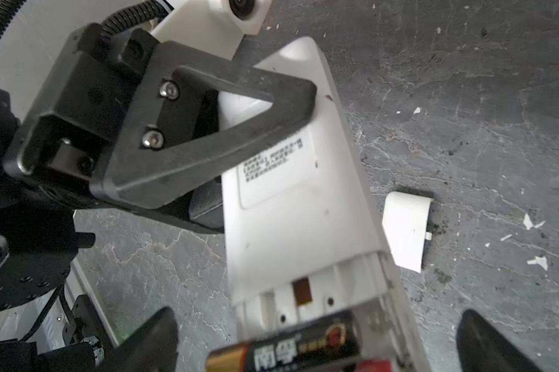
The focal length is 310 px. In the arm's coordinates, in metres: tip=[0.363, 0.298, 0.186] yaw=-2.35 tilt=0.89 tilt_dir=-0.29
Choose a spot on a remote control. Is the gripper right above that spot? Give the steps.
Remote control: at (302, 205)
Spot straight below the gripper: (315, 322)
Error right in the image: about -0.001 m
Error up in the image: about 0.033 m
Image right, in the arm's axes = (cos(yaw), sin(yaw)) = (cos(-2.35), sin(-2.35)) = (-0.703, -0.711)
Image up, in the arm's axes = (-sin(yaw), cos(yaw)) = (0.711, -0.703)
Move = error right * image right + error up * image up = -0.001 * (-0.703, -0.711) + 0.033 * (0.711, -0.703) = (0.024, -0.022) m
New position = tip + move = (0.363, 0.298) + (0.024, -0.022) = (0.387, 0.276) m
Distance to move = sqrt(0.024^2 + (-0.022)^2) = 0.033 m
Lined up (within 0.02 m)? 0.033 >= 0.02, so no
